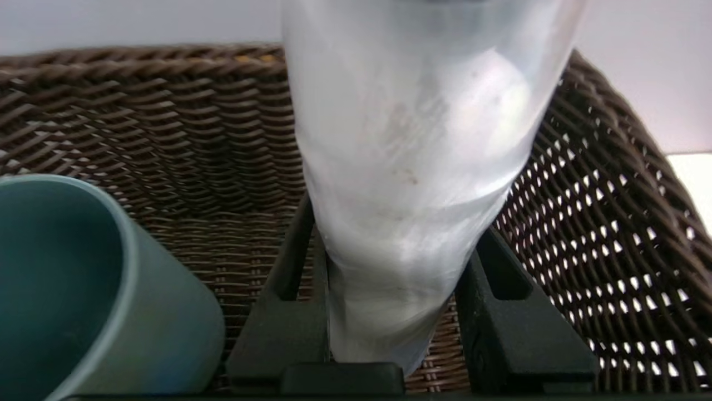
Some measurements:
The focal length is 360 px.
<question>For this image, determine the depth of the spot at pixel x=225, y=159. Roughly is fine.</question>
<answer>Approximately 8 inches</answer>
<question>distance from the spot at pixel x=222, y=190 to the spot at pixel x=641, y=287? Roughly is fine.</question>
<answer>Approximately 8 inches</answer>
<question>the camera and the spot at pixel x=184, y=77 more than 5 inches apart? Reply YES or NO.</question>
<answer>YES</answer>
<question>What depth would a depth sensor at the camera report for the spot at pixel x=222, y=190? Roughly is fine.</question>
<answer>Approximately 8 inches</answer>
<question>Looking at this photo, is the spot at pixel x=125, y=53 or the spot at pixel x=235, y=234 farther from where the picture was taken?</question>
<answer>The spot at pixel x=235, y=234</answer>
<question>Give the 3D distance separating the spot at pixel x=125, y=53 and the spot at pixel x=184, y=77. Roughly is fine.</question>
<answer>Approximately 1 inch</answer>
